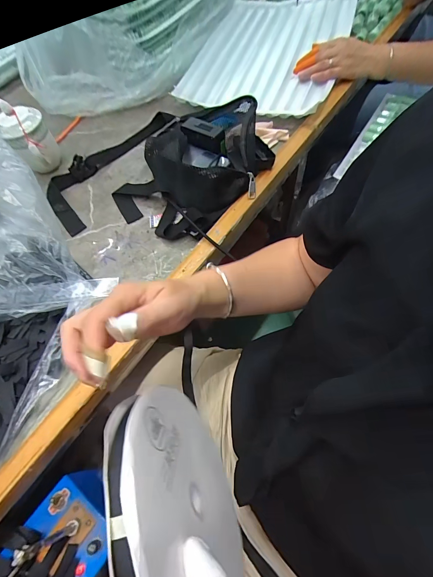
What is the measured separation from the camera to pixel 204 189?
1.621ft

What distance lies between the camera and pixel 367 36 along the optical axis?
2.352 feet

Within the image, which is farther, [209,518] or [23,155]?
[23,155]

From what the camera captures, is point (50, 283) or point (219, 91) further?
point (219, 91)

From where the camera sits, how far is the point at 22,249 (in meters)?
0.463

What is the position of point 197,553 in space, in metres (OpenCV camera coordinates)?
(-0.013, 0.174, 0.189)

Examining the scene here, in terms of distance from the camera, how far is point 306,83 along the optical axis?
2.090ft

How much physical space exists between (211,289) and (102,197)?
0.387 metres

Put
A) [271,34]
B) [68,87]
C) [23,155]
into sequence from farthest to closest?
[271,34] → [68,87] → [23,155]

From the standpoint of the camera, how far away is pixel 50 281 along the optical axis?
46.3 cm

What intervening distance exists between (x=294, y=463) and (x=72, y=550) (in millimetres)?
319

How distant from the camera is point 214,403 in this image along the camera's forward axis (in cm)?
43.8

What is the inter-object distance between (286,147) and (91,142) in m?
0.402

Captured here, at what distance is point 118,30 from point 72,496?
2.727 feet

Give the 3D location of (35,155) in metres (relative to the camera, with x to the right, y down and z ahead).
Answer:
(-0.328, -0.241, 0.534)

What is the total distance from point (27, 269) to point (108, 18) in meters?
0.531

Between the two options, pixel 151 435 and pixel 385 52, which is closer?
pixel 151 435

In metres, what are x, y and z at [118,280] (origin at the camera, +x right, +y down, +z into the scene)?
(-0.154, -0.012, 0.462)

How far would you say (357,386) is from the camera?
0.190 metres

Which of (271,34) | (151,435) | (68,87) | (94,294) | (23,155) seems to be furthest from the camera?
(271,34)

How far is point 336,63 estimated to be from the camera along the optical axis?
60.3 centimetres

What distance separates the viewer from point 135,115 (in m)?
0.662

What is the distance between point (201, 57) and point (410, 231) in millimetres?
821
